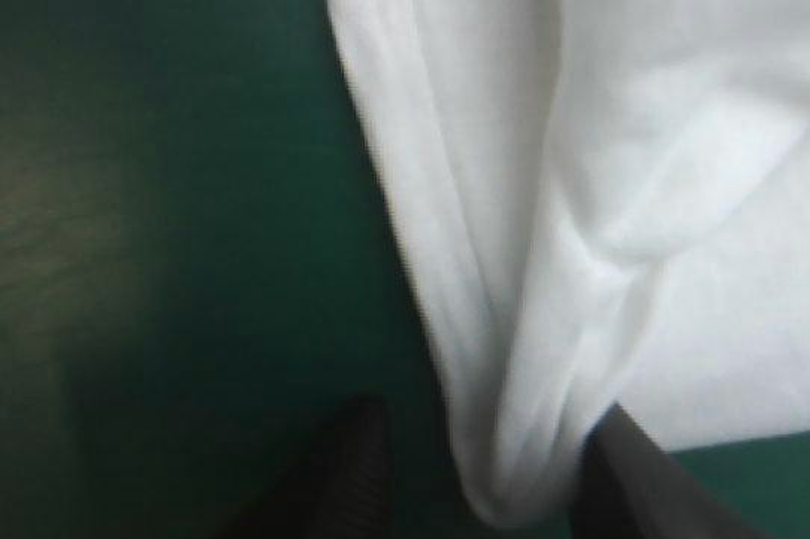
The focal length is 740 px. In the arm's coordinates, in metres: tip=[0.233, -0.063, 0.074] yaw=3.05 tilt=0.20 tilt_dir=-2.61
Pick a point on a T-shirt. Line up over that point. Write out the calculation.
T-shirt: at (718, 227)
Where the gripper would land: (481, 443)
Error right in the image ≈ 0.037 m
Error up in the image ≈ 0.035 m
Image right, in the arm's axes = (cos(yaw), sin(yaw)) = (cos(3.05), sin(3.05)) = (-0.996, 0.091)
Image up, in the arm's axes = (-sin(yaw), cos(yaw)) = (-0.091, -0.996)
Move = error right · image right + error up · image up = 0.037 · (-0.996, 0.091) + 0.035 · (-0.091, -0.996) = (-0.040, -0.031) m
New position = tip + move = (0.233, -0.063) + (-0.040, -0.031) = (0.193, -0.094) m
Length of the move = √((-0.040)² + (-0.031)²) = 0.051 m
Already lined up (within 0.02 m)? 0.051 ≥ 0.02, so no
